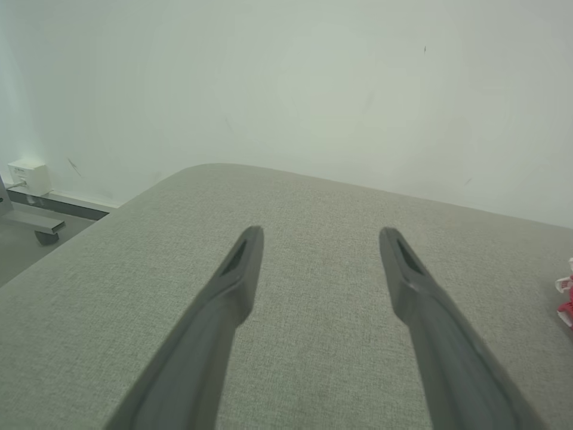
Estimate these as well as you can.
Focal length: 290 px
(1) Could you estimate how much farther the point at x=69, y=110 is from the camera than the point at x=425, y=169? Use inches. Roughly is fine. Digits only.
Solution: 5
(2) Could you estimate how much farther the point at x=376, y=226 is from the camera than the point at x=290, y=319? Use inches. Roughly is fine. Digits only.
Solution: 5
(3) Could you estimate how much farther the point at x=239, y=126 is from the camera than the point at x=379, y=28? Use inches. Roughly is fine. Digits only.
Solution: 6
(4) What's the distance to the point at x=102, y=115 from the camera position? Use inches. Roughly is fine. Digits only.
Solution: 29
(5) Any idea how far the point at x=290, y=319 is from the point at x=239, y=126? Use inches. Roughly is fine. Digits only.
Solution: 21
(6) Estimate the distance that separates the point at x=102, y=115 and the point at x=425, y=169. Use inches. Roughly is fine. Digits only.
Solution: 32
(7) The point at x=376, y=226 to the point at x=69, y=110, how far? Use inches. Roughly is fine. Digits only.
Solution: 33
